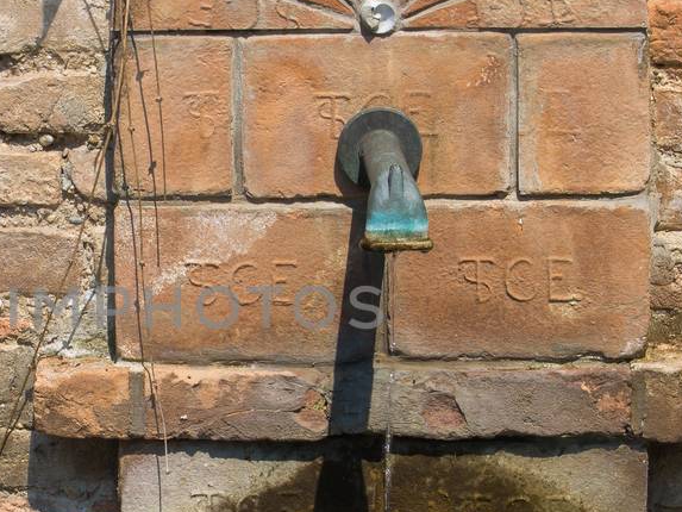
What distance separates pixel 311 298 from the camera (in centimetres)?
280

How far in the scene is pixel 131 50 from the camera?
277cm

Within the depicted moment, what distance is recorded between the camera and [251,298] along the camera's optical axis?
9.16 ft

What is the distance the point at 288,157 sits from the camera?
9.12 feet

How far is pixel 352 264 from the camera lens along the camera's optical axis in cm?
281

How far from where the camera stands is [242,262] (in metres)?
2.79

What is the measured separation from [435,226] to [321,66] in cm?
34

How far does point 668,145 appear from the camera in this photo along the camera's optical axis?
2937 mm

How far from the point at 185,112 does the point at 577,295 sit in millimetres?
744

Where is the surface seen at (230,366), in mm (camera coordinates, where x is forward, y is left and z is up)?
(2787, 192, -191)

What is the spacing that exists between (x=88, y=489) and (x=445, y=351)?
679mm

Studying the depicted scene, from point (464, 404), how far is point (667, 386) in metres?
0.34

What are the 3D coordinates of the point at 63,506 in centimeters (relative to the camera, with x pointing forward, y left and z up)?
(284, 50, -45)

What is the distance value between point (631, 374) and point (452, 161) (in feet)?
1.54

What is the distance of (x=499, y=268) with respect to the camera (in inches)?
111

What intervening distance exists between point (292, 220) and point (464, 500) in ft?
1.86

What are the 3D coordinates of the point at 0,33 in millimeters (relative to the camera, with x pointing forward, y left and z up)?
(2770, 593, 390)

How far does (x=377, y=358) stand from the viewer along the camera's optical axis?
2809 millimetres
